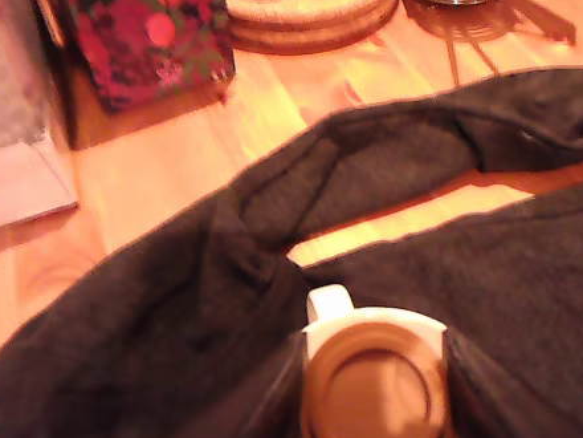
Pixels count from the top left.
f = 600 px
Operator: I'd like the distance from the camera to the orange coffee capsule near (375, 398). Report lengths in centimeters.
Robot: 10.2 cm or so.
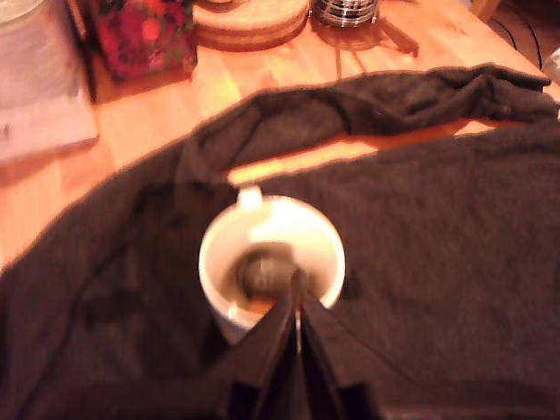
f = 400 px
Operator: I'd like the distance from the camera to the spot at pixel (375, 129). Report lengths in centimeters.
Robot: 39.6 cm or so.
